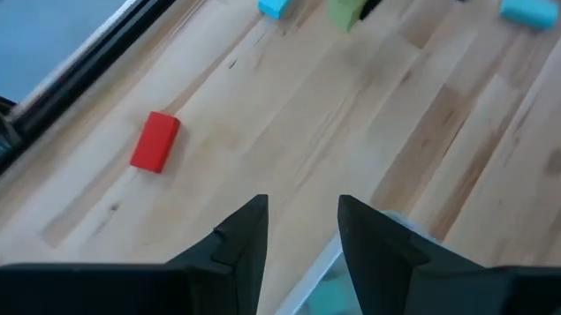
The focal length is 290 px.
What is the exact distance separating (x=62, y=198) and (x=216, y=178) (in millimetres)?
153

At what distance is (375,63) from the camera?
0.329 meters

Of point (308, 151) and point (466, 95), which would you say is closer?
point (308, 151)

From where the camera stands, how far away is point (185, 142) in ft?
0.981

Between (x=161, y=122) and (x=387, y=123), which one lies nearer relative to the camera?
(x=161, y=122)

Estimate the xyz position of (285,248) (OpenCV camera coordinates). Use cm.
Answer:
(0.5, 9.0, 28.1)

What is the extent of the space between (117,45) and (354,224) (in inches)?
13.08

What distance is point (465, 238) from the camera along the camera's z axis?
0.950 feet

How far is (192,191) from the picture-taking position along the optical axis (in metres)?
0.289

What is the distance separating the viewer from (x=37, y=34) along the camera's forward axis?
47.20 inches

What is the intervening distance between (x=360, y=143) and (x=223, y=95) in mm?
157

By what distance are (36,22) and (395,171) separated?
5.181 ft

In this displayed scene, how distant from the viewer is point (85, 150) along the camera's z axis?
293 millimetres

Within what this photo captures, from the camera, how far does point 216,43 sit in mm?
325

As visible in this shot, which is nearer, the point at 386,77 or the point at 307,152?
the point at 307,152

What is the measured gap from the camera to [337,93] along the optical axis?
0.318 meters

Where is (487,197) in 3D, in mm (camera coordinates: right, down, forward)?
(220, 42, 300)

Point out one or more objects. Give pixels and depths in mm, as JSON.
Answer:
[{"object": "red block", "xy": [155, 142], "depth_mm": 284}]
